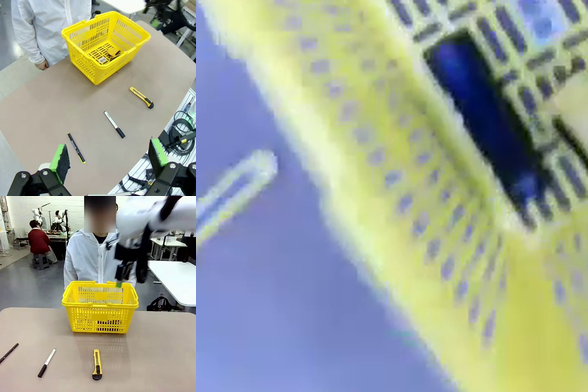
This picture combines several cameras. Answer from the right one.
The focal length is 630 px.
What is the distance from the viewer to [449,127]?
0.346 m

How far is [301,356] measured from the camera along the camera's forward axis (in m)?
0.413

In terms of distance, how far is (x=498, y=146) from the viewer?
326 millimetres

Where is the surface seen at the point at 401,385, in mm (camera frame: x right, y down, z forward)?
(4, 125, 407)

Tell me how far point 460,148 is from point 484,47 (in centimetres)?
5.8

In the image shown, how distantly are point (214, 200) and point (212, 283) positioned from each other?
0.186 feet

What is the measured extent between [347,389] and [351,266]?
86 millimetres

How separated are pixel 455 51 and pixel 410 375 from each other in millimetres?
210

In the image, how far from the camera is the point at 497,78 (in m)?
0.341

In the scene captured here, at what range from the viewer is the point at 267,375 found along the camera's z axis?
1.372 feet

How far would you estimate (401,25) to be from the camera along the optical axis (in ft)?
1.135

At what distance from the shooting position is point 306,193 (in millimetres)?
393

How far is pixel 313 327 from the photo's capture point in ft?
1.340

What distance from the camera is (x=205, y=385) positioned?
428 mm

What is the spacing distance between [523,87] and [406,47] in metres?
0.068

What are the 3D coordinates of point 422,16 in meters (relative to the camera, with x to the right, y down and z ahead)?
(0.015, -0.100, 0.345)

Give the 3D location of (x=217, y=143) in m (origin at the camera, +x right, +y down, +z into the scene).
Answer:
(-0.113, -0.034, 0.398)
